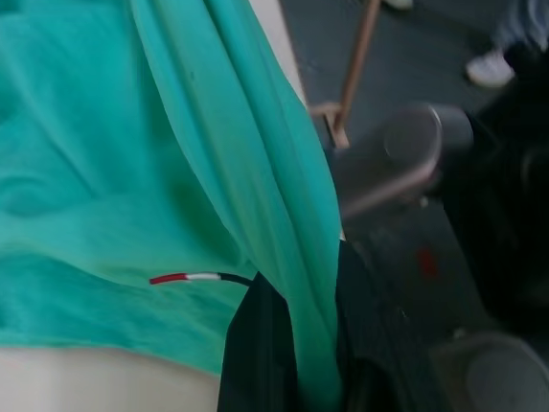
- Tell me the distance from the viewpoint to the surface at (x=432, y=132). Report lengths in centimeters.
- Its depth is about 41.8 cm.
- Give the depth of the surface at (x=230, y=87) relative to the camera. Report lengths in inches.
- The depth is 3.0 in.
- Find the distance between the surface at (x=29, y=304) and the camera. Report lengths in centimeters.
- 15.5 cm or so.
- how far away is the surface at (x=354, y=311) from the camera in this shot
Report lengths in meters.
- Estimated at 0.064 m.
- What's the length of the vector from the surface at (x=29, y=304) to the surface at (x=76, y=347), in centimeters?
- Roughly 2.7 cm.
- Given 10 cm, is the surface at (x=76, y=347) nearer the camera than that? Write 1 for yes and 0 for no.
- 0
